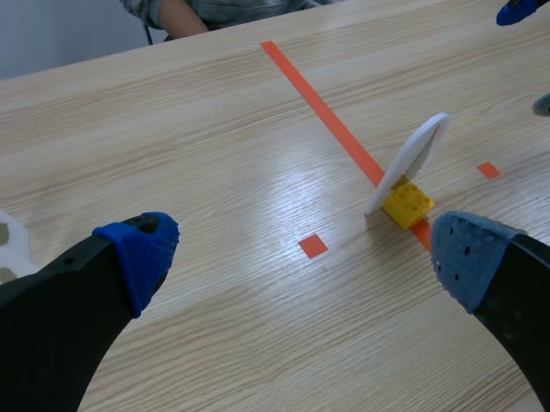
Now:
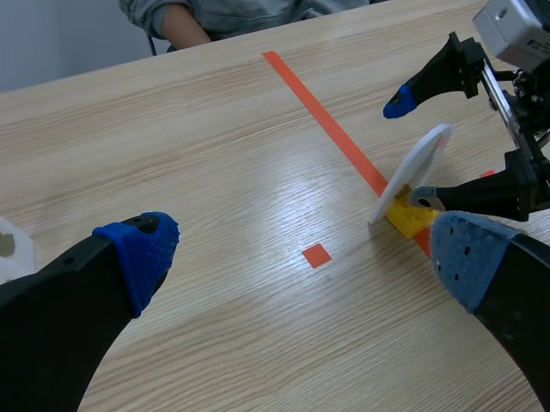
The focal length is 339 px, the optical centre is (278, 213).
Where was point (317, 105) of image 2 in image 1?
[315, 95]
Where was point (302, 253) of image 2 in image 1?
[299, 244]
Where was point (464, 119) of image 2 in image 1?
[462, 111]
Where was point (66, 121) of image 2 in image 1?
[61, 110]
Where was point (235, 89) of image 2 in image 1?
[233, 79]
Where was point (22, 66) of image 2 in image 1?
[17, 56]
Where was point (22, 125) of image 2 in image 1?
[17, 114]
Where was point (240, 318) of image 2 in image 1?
[236, 308]
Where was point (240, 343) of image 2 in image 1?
[236, 333]
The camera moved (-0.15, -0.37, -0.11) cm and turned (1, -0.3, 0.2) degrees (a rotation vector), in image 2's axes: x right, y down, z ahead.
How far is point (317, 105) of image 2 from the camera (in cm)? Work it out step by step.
Match in image 1: (315, 95)
Lens distortion: small
Corrected for the turn = (315, 95) rotated by (-1, 0.3, -0.2) degrees = (316, 101)
Parallax in y = 101 − 105 = -4 px, too small to triangulate
Estimated depth ≈ 42.4 cm
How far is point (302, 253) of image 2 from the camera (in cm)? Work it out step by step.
Match in image 1: (299, 244)
Lens distortion: small
Corrected for the turn = (299, 244) rotated by (-1, 0.3, -0.2) degrees = (301, 250)
Parallax in y = 250 − 253 = -3 px, too small to triangulate
Estimated depth ≈ 30.7 cm
